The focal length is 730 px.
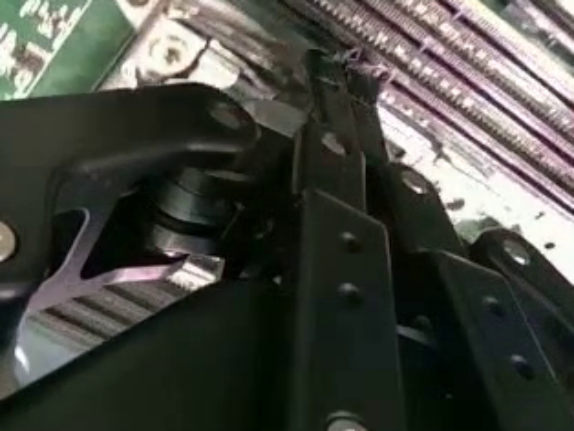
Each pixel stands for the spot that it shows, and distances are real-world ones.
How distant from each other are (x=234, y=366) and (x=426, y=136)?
0.11 metres

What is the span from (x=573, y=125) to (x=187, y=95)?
98 mm

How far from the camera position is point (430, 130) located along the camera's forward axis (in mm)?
170

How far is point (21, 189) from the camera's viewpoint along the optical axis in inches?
3.21

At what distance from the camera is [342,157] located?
121 mm

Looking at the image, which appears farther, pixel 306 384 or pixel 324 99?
pixel 324 99

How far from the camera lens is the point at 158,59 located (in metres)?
0.15

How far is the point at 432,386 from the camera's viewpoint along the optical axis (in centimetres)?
9.0

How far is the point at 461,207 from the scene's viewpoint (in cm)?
19.0

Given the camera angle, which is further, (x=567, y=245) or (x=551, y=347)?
(x=567, y=245)

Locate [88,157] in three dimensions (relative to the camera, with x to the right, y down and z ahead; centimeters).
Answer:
(-2.5, -0.7, 9.1)

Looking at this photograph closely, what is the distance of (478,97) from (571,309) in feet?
0.21

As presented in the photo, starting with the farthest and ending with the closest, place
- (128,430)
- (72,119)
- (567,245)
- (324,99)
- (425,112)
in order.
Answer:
(567,245) > (425,112) > (324,99) > (72,119) > (128,430)

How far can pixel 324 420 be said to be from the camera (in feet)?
0.23

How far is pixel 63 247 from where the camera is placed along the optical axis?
9.6cm

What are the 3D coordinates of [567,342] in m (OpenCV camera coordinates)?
(0.041, 0.018, 0.108)

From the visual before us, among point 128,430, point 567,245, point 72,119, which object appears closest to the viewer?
point 128,430

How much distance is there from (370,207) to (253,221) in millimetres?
21

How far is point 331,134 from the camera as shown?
0.420ft

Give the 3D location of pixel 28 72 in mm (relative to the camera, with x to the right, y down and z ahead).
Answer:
(-59, -33, 161)

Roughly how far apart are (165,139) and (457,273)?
1.75 inches

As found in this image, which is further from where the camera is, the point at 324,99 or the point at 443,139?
the point at 443,139

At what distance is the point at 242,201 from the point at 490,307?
41 mm
